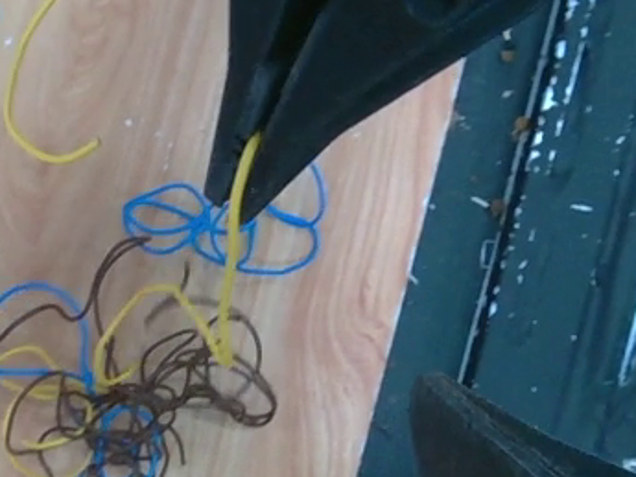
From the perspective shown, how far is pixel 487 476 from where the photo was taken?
0.367 feet

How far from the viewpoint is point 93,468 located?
1.129 feet

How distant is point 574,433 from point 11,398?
0.253 metres

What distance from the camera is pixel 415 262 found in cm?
37.6

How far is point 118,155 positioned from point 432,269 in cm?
15.2

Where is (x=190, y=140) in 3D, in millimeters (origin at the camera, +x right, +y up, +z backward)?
(-59, 44, -359)

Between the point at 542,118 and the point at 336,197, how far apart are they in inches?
3.94

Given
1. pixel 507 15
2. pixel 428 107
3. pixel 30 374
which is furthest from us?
pixel 428 107

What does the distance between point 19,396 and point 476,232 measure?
0.222 metres

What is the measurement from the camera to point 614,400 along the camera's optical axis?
0.372 m

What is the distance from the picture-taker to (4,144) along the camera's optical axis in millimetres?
348

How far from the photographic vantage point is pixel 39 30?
353 millimetres

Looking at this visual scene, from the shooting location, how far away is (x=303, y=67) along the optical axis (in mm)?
133

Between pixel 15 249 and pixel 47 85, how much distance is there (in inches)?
2.99

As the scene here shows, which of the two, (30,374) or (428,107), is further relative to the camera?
(428,107)

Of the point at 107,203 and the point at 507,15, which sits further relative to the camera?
the point at 107,203

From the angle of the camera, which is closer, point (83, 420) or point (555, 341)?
point (83, 420)

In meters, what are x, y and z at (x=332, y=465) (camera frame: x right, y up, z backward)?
(0.006, -0.102, -0.358)

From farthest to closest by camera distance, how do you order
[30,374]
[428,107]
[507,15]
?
[428,107] > [30,374] > [507,15]

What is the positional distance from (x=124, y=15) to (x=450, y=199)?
17.1 cm

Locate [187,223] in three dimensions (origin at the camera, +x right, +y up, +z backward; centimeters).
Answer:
(-6.0, 0.7, -35.6)

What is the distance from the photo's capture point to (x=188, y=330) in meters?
0.353

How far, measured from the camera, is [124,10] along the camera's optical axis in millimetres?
358
